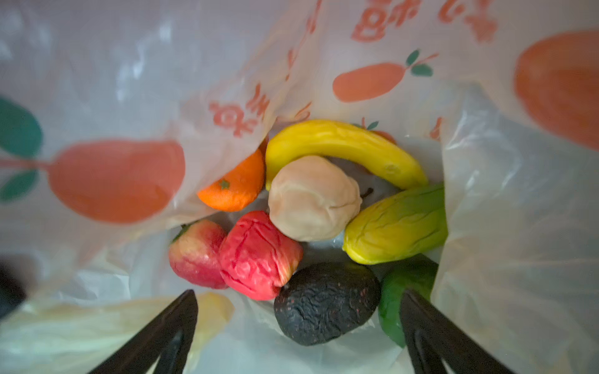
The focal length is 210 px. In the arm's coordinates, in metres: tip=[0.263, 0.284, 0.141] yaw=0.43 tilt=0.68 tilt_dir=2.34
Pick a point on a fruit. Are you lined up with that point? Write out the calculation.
Fruit: pixel (313, 197)
Going straight down, the gripper lands at: (322, 261)
Gap right in the image ≈ 0.000 m
Gap up in the image ≈ 0.050 m
Image right, in the arm's axes = (cos(yaw), sin(yaw)) = (cos(0.43), sin(0.43)) = (0.909, 0.417)
Image up, in the arm's axes = (-sin(yaw), cos(yaw)) = (-0.417, 0.909)
Move = gap right * image right + gap up * image up = 0.000 * (0.909, 0.417) + 0.050 * (-0.417, 0.909) = (-0.021, 0.045) m
New position = tip + move = (0.263, 0.284) + (-0.021, 0.045) = (0.242, 0.329) m
Distance to move = sqrt((-0.021)^2 + 0.045^2) = 0.050 m
Lined up (within 0.02 m)? 0.050 >= 0.02, so no
